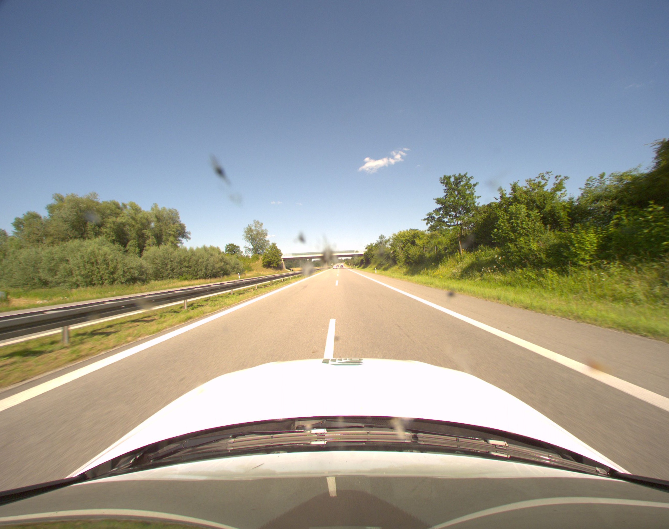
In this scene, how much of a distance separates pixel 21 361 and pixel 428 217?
27.5 m

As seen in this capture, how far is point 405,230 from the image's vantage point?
170ft

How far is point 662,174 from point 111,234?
9579 centimetres

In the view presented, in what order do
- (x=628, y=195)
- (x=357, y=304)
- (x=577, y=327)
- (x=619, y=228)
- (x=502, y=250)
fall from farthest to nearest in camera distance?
(x=502, y=250)
(x=628, y=195)
(x=619, y=228)
(x=357, y=304)
(x=577, y=327)

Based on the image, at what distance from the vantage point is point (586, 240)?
1109 centimetres

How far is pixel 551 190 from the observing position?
55.4ft

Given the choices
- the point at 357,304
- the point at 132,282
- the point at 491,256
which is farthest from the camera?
the point at 132,282

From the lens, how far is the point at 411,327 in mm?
6036

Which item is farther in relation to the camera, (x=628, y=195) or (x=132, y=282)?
(x=132, y=282)

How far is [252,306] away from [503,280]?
1450 centimetres

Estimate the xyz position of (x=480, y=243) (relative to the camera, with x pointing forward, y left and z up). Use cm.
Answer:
(2549, -1438, 198)

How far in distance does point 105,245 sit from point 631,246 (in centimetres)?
6278

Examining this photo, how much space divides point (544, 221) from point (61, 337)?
2381 cm

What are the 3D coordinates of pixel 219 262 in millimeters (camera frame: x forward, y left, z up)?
(61642, 29498, 80)

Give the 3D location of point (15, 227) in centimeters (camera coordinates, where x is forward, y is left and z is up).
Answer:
(5778, 7476, 811)

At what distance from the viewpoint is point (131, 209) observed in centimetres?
7400

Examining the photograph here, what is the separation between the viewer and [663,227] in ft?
29.2

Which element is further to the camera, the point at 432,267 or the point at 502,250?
the point at 432,267

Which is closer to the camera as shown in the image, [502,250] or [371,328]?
[371,328]

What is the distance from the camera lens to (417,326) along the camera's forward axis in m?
6.07

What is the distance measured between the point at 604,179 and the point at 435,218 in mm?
13637

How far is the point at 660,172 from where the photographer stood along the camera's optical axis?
33.1 ft

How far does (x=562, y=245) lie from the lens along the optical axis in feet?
42.3
